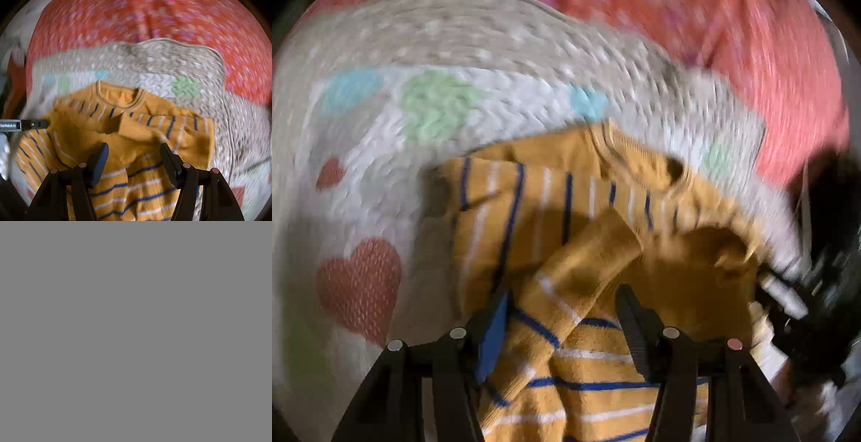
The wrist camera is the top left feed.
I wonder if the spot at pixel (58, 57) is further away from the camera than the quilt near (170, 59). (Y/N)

Y

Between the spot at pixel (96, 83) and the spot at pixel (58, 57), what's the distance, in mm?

about 258 millimeters

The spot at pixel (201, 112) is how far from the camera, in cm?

about 21.6 centimeters

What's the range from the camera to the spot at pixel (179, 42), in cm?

about 21.2 centimeters

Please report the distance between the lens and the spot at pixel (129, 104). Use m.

about 0.244 meters

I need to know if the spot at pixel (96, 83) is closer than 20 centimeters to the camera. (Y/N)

N

